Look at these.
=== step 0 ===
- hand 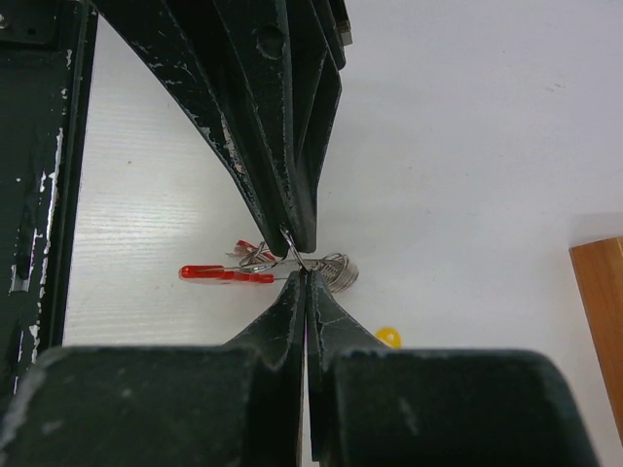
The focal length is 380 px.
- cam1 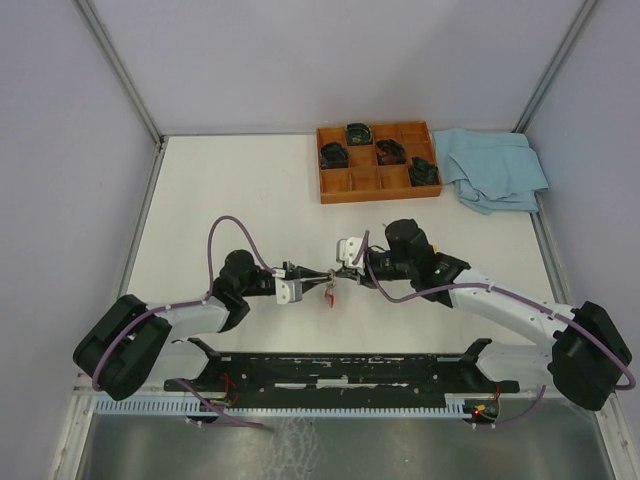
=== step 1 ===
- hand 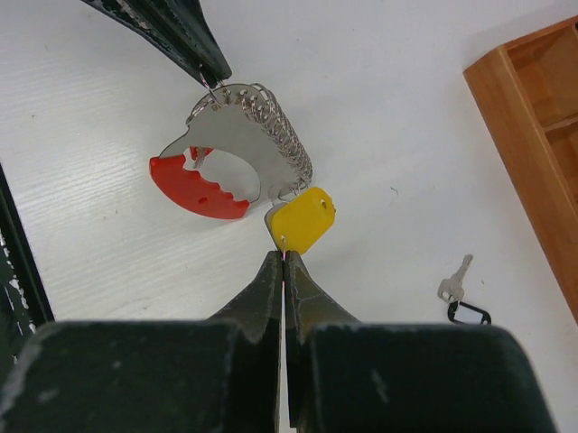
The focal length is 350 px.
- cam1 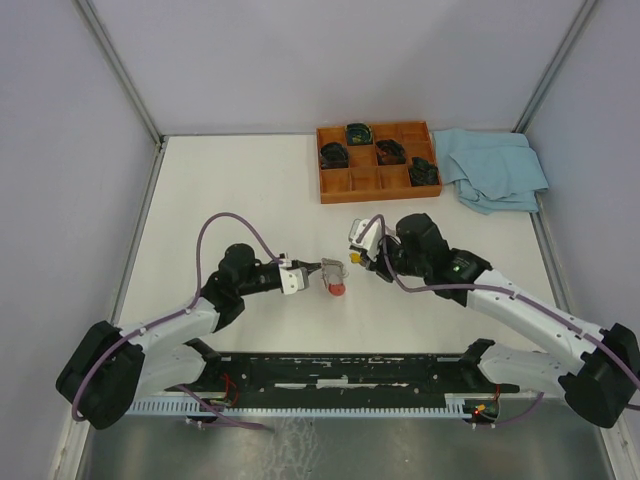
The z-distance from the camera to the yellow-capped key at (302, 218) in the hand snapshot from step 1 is 152 mm.
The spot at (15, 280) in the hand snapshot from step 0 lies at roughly 251 mm from the camera.
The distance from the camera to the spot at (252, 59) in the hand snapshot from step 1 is 316 mm.
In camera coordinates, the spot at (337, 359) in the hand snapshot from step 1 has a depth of 32 mm.
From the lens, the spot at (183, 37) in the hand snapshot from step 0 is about 106 mm away.
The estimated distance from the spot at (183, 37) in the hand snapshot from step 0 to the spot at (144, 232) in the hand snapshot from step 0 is 200 mm.
